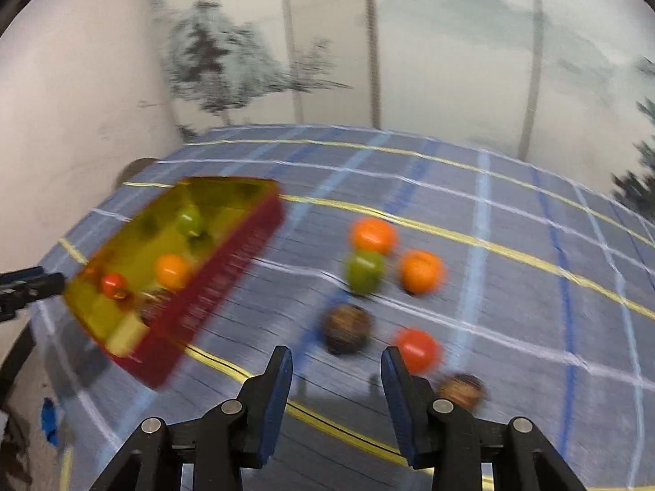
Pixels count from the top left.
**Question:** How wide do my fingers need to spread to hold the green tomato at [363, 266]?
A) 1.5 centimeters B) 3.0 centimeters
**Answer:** B) 3.0 centimeters

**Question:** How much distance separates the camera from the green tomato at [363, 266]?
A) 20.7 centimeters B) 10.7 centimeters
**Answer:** A) 20.7 centimeters

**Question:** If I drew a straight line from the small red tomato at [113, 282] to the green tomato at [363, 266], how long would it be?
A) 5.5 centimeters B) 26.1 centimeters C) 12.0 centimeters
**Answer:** B) 26.1 centimeters

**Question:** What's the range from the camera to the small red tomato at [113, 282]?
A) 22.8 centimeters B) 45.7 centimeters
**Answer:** A) 22.8 centimeters

